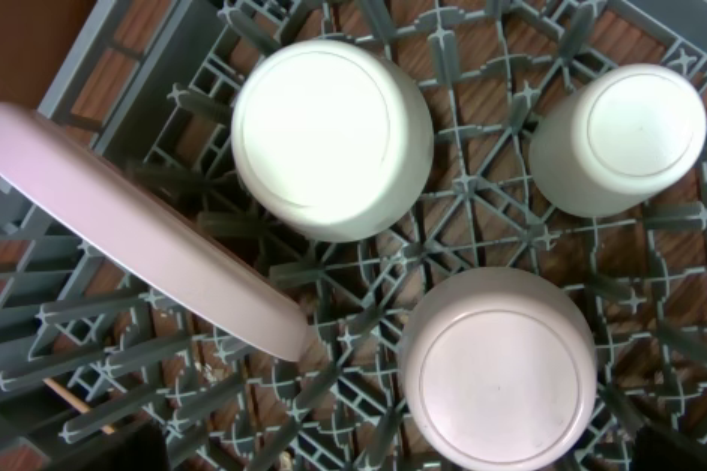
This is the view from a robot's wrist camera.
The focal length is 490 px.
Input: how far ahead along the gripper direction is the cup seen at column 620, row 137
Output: 15 cm
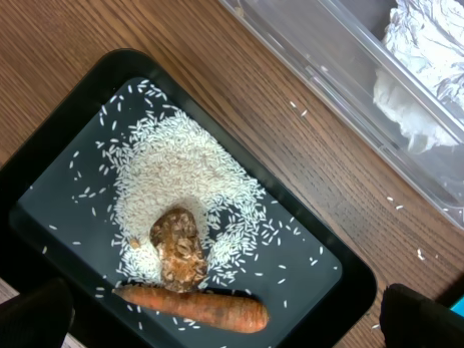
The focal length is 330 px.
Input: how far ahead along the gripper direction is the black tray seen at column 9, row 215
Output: 15 cm
